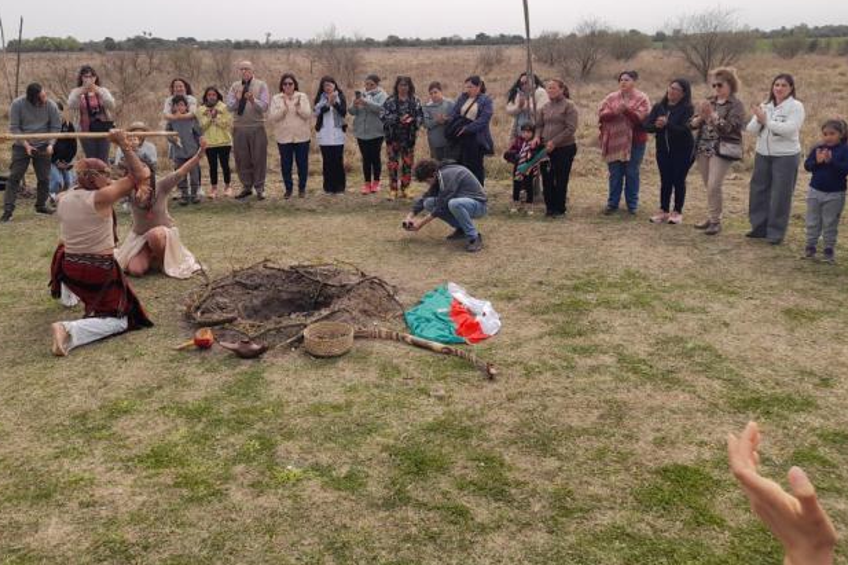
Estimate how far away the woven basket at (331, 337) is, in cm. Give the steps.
Edges: (302, 339), (354, 339)
True span ≈ 36.6 cm
Span in the image = 354 - 302 = 52 px
Focal length ≈ 660 px
Distance = focal length · true span / span in the image = 660 · 36.6 / 52 = 464.5 cm
